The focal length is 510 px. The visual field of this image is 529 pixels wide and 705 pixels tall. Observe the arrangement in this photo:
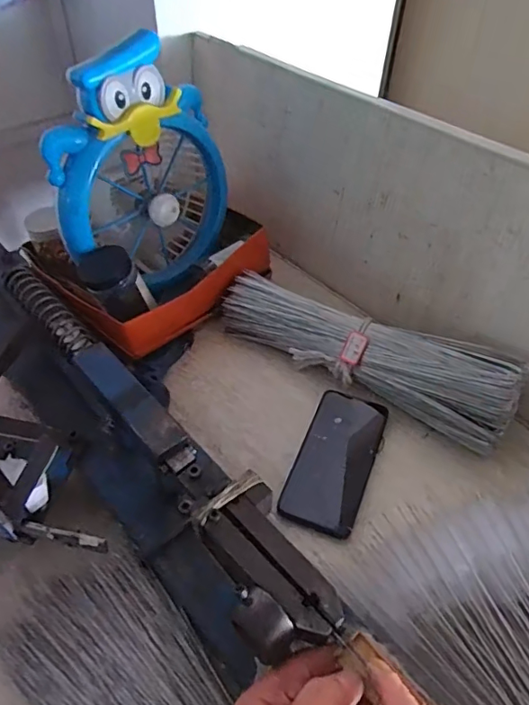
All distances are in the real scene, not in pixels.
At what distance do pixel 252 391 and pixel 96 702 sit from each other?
1.087 ft

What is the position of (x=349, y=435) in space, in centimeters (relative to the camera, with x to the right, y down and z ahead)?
(9.1, 9.0, 55.2)

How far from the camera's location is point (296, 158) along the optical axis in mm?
658

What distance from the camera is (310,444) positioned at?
555mm

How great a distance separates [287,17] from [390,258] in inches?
17.18

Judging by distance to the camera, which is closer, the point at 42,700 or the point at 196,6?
the point at 42,700

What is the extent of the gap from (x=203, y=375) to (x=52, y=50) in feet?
2.00

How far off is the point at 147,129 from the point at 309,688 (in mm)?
519

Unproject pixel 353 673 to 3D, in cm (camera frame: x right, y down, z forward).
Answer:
(5.0, 18.2, 29.0)

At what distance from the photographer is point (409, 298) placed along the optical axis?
627 mm

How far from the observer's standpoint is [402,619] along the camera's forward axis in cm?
40.4

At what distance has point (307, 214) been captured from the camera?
2.276ft

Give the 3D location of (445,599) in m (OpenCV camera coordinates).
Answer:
(0.142, 0.193, 0.401)

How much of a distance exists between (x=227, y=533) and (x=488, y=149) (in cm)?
40.9

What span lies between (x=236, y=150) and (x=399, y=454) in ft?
1.54

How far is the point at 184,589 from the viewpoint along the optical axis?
0.43 metres

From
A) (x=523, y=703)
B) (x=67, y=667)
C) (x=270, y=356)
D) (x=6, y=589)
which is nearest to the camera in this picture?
(x=523, y=703)

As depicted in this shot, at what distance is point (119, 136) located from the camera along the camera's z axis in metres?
0.53

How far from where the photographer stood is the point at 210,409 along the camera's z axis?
0.59m

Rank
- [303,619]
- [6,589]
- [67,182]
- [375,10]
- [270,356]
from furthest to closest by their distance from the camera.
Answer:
[375,10] > [270,356] > [67,182] > [6,589] > [303,619]

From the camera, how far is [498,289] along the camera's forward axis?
0.54 m

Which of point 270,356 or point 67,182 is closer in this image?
point 67,182
